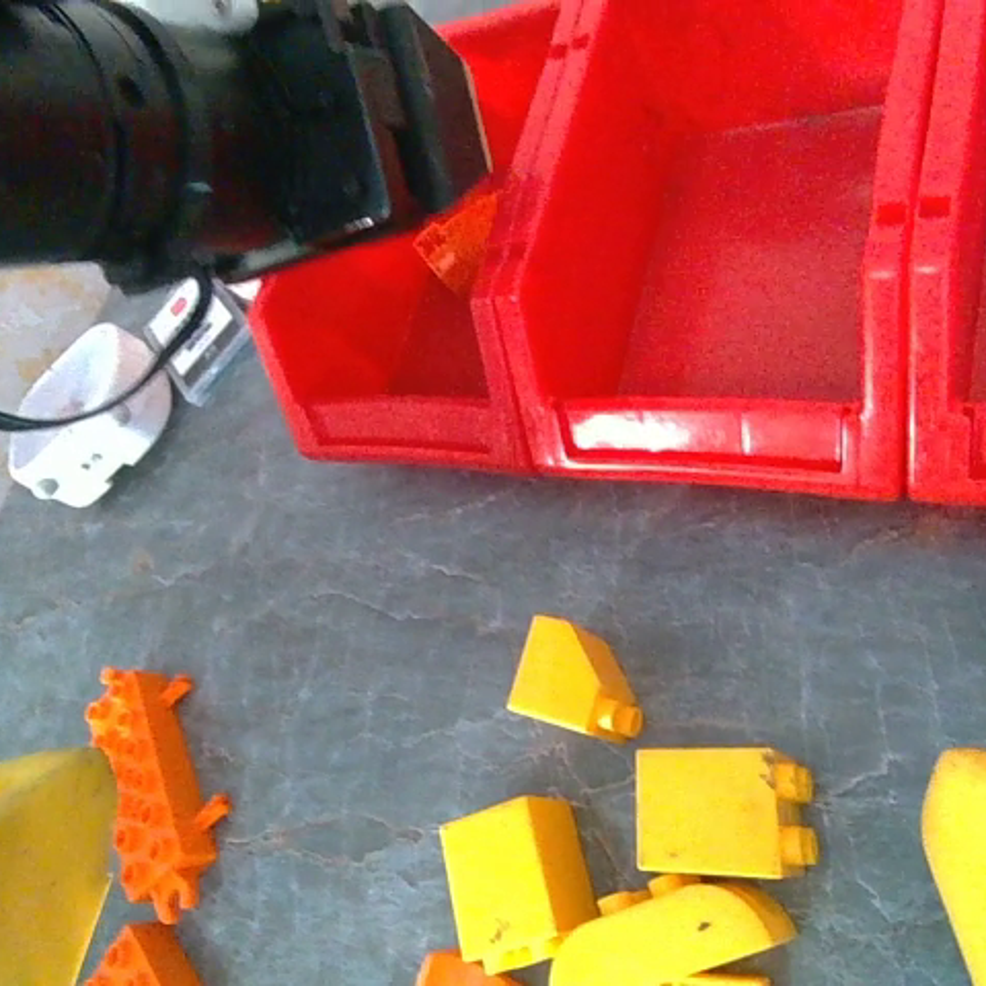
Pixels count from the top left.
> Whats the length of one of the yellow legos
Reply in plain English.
About 4.7 cm, I think.
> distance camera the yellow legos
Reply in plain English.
Somewhere near 21.3 cm.
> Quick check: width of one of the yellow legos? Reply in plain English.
It's about 3.2 cm across.
